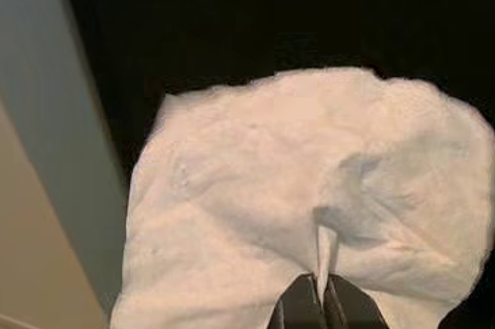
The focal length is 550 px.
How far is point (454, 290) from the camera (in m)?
0.131
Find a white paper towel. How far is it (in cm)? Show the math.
Pixel: (290, 173)
Edges: (124, 261), (482, 261)
Size in pixels = 482 - 124 = 358 px
True size ~ 8.6 cm
Depth = focal length * true size / size in pixels = 550 * 8.6 / 358 = 13.2 cm
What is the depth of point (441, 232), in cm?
12.8
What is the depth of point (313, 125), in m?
0.128
